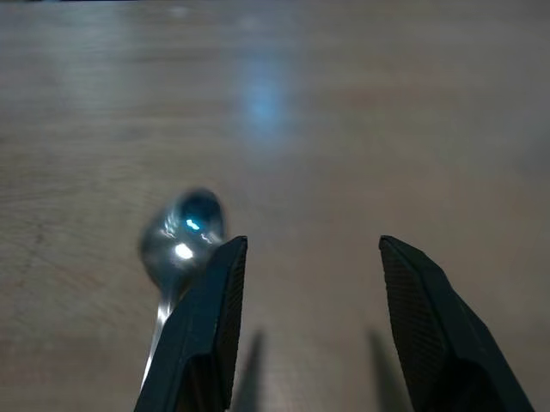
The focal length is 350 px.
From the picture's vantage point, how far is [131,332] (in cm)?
12.4

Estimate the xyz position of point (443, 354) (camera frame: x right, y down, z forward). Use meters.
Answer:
(0.030, 0.028, 0.062)

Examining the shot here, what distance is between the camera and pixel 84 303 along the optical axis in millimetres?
133

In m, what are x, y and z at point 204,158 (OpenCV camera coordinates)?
(-0.036, -0.020, 0.182)

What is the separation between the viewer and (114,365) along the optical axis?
11.7 centimetres

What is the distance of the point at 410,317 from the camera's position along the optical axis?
0.077 metres

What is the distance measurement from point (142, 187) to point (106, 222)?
2.3 centimetres

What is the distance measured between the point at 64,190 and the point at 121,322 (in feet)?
0.264

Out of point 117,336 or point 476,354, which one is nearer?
point 476,354

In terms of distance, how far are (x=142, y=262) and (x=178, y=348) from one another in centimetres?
9.0

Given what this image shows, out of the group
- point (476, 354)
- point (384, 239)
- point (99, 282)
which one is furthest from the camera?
point (99, 282)

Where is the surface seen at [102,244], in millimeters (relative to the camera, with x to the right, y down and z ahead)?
(-73, 20, 150)

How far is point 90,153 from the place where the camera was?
18.8cm

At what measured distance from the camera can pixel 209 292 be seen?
71mm

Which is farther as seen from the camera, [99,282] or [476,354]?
[99,282]

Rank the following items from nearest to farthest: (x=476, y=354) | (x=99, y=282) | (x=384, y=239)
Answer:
1. (x=476, y=354)
2. (x=384, y=239)
3. (x=99, y=282)

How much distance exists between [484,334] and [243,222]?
0.103m

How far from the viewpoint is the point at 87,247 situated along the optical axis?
0.488ft

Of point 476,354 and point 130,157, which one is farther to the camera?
point 130,157

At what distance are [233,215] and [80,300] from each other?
6.8 cm

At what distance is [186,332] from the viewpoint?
2.49 inches

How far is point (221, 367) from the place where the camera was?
6.3 centimetres
